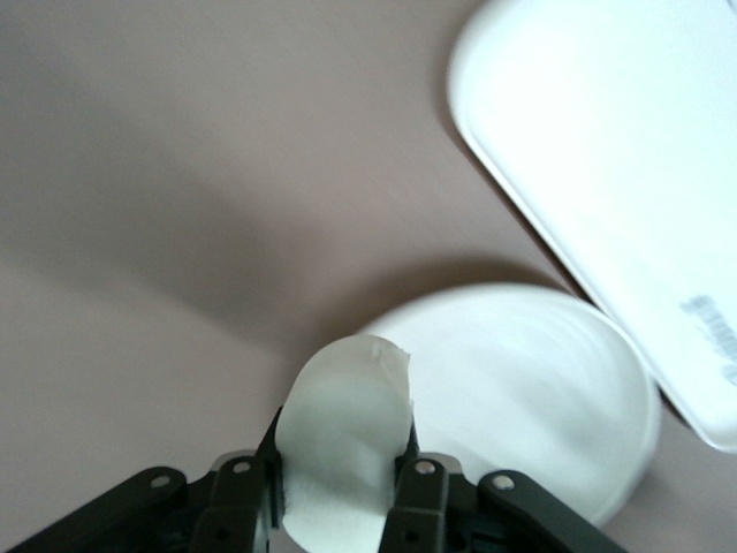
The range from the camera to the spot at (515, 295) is 9 inches.
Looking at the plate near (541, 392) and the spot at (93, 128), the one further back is the plate near (541, 392).
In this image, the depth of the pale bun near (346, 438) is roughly 5 inches.
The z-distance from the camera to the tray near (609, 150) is 8 inches.
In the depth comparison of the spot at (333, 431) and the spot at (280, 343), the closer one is the spot at (333, 431).
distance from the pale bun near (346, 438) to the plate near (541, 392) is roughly 7 inches
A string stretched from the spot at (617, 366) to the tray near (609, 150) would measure 5 inches.
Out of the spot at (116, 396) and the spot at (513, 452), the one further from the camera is the spot at (513, 452).
